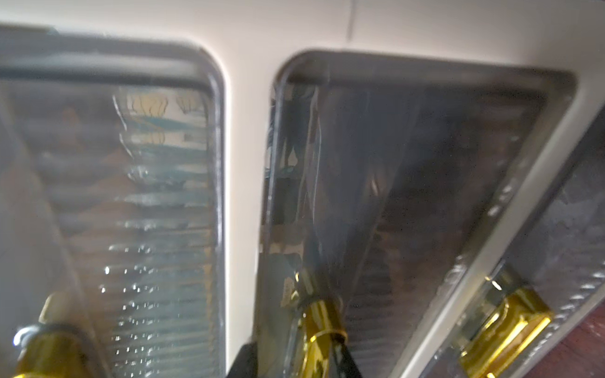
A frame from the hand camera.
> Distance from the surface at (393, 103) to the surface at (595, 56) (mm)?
Straight-line distance, the surface at (595, 56) to the surface at (393, 103): 45 millimeters.
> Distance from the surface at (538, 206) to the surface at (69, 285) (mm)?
Straight-line distance, the surface at (69, 285) to the surface at (538, 206): 123 millimeters.
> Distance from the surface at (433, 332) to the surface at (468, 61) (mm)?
Straight-line distance, the surface at (468, 61) to the surface at (433, 332): 92 millimeters.
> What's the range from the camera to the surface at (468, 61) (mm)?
The camera is separated from the surface at (468, 61) by 64 millimeters.
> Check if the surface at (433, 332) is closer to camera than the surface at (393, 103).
no
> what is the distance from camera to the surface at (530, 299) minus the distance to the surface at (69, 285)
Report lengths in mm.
The camera's distance to the surface at (530, 299) is greater than its distance to the surface at (69, 285) by 44 millimeters.
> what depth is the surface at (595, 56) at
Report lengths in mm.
The camera's distance to the surface at (595, 56) comes out to 69 millimeters.
